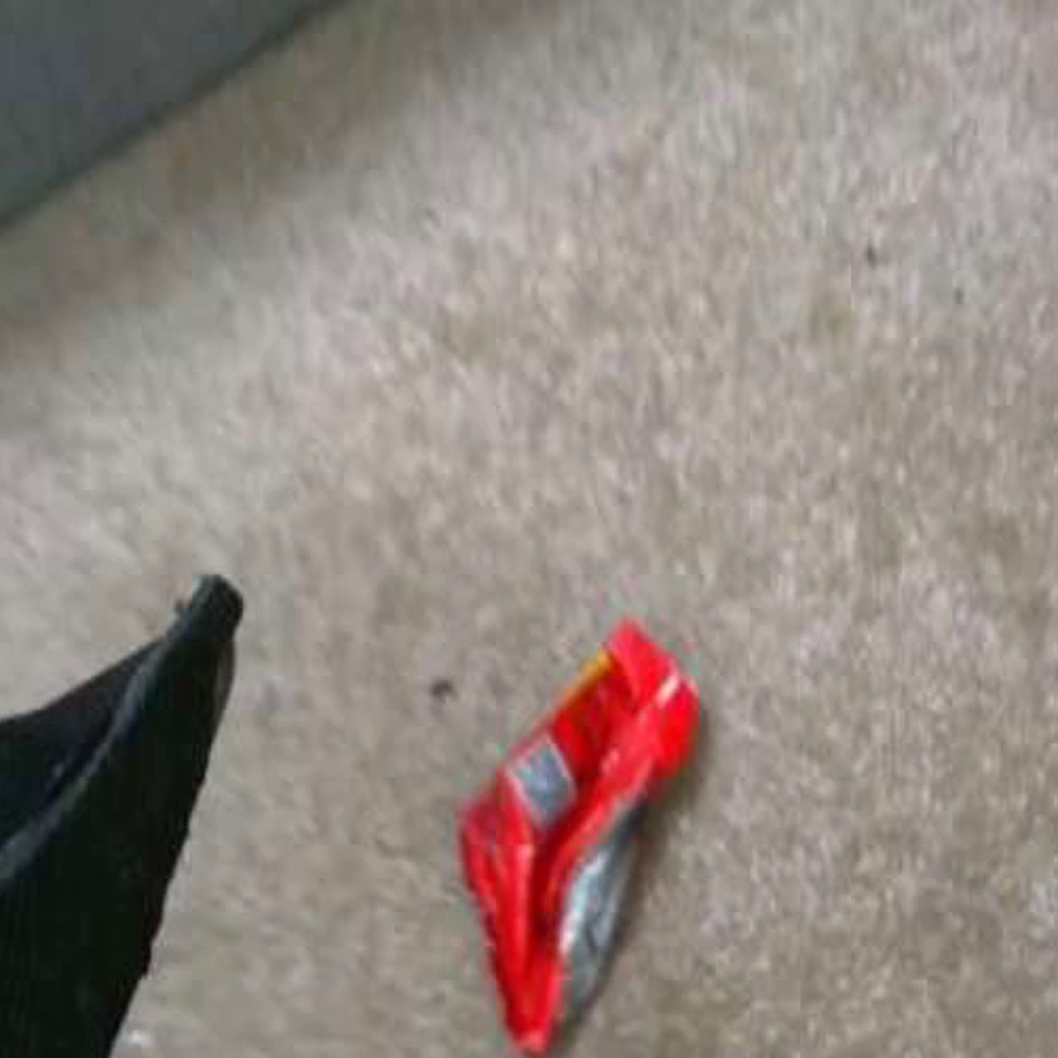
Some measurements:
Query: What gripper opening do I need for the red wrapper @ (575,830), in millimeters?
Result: 39
